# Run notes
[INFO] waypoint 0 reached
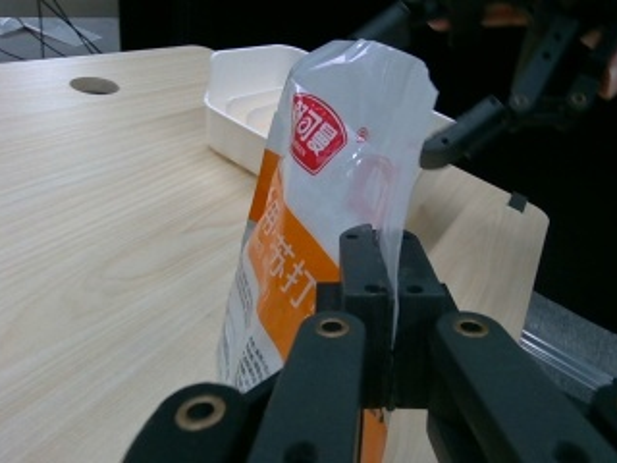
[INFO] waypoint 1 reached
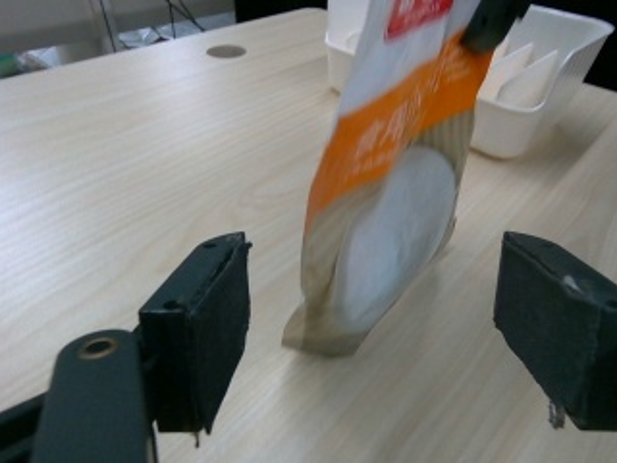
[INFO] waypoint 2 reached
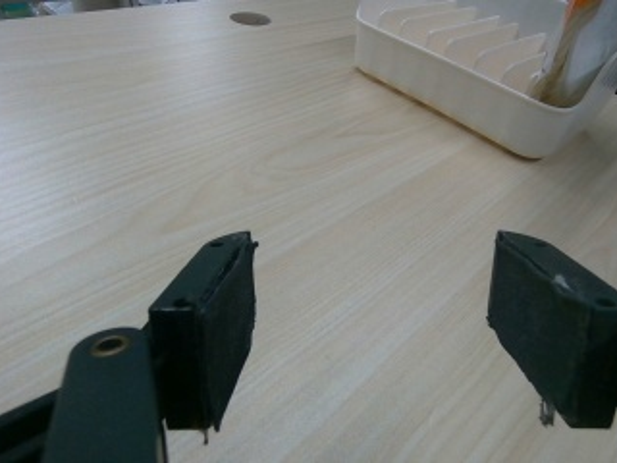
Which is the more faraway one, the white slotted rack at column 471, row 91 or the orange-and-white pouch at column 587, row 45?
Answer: The white slotted rack.
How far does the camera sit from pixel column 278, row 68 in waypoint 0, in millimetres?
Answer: 461 millimeters.
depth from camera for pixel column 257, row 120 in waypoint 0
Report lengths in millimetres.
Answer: 387 millimeters.
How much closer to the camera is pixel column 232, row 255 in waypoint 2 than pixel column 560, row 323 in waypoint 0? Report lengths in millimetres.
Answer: 1002 millimeters.
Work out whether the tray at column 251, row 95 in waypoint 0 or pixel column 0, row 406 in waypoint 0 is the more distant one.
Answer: The tray at column 251, row 95 in waypoint 0.
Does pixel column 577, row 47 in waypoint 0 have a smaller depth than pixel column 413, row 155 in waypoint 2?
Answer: Yep.
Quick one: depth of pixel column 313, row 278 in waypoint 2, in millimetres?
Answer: 224 millimeters.
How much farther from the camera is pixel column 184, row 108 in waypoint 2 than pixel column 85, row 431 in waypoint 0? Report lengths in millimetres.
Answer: 128 millimeters.
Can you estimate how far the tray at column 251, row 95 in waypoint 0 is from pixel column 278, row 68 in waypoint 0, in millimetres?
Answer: 76 millimeters.
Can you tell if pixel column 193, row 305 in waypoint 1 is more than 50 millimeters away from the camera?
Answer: Yep.
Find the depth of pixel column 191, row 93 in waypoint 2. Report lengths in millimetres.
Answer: 356 millimeters.
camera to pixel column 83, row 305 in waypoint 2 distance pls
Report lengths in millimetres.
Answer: 199 millimeters.
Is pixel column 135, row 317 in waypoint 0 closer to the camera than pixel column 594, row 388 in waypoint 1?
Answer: Nope.
